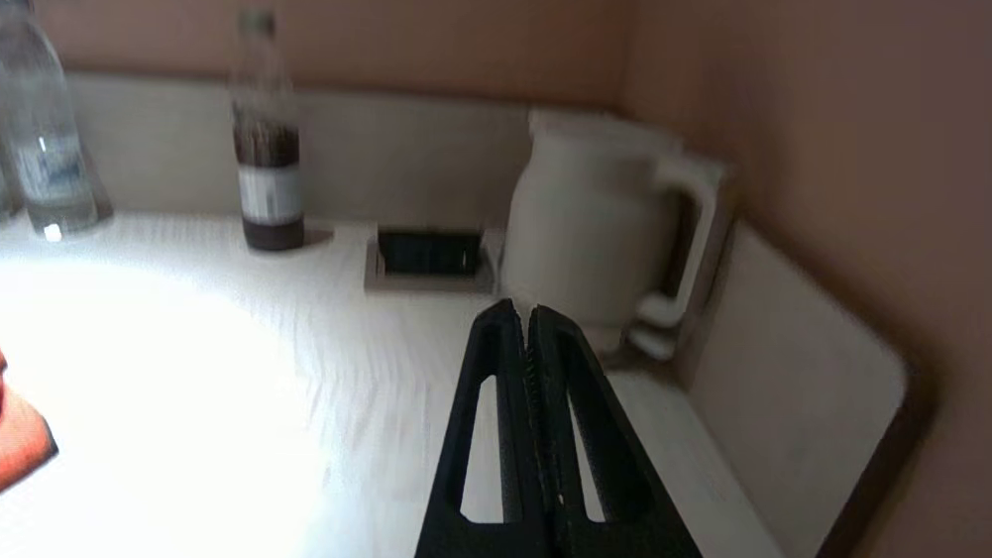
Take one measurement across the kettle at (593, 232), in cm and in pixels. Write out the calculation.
True size ~ 17.3 cm
Edge pixels: (510, 215), (717, 258)
Size in pixels = sqrt((717 - 510)**2 + (258 - 215)**2) = 211 px
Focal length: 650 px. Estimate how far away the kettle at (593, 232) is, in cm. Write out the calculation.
Depth = focal length * true size / size in pixels = 650 * 17.3 / 211 = 53.3 cm
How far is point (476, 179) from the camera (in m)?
0.760
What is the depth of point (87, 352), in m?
0.512
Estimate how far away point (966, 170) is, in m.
0.304
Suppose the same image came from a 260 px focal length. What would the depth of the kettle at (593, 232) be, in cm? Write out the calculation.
Depth = focal length * true size / size in pixels = 260 * 17.3 / 211 = 21.3 cm
